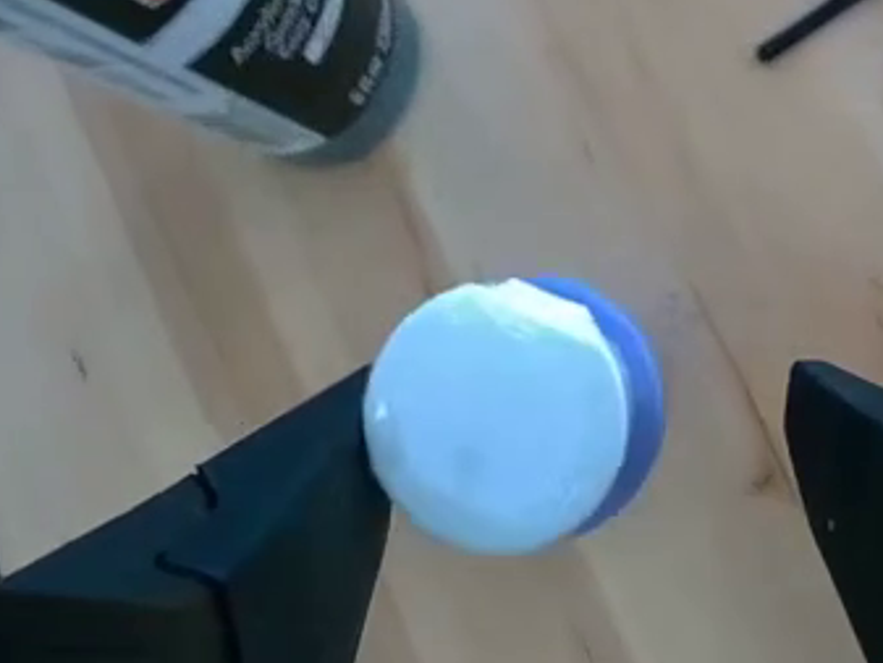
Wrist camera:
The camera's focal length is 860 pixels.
The breadth of the white cap is about 2.6 cm.
